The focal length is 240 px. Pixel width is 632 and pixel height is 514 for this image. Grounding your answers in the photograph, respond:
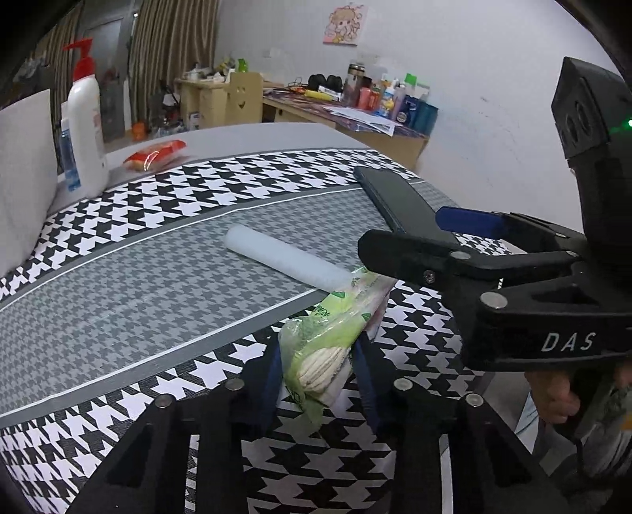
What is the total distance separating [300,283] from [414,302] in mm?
86

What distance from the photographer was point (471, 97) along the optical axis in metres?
0.632

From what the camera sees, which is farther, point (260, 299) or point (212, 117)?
point (212, 117)

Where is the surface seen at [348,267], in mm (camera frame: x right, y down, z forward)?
(23, -6, 183)

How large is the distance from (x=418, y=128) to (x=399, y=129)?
0.712 ft

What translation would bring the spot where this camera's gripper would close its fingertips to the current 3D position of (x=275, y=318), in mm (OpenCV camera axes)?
(-25, -9, 10)

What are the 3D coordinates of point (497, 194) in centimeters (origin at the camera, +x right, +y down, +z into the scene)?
(71.8, -32.2, 73.9)

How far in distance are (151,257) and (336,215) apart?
0.548 ft

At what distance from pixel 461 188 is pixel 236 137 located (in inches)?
36.01

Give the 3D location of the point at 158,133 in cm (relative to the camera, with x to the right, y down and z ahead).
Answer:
(-151.5, -135.6, 165.6)

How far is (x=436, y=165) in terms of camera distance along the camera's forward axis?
902mm

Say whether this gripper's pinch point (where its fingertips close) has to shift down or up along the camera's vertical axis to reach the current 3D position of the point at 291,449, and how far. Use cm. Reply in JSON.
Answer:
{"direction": "down", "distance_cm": 4.7}

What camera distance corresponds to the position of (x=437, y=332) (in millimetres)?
158

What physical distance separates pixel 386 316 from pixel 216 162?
26.5 centimetres

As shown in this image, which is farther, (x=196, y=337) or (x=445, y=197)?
(x=445, y=197)

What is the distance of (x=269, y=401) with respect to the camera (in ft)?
0.249

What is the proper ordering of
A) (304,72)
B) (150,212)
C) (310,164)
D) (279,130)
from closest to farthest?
(150,212), (310,164), (279,130), (304,72)

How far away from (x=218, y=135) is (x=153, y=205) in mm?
220

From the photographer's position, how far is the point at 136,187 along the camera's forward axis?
0.202 meters

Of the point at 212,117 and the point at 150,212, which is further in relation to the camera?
the point at 212,117

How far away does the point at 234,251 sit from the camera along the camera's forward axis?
0.170 m

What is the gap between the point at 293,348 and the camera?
10.4 centimetres

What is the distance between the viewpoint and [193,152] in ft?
0.913

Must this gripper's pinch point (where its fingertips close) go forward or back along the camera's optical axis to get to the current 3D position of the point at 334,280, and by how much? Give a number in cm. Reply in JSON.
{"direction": "forward", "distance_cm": 2.9}

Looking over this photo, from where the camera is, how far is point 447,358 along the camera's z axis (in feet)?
0.473

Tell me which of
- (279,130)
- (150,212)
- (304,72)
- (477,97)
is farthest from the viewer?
(304,72)

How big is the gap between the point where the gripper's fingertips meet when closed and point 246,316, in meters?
0.044
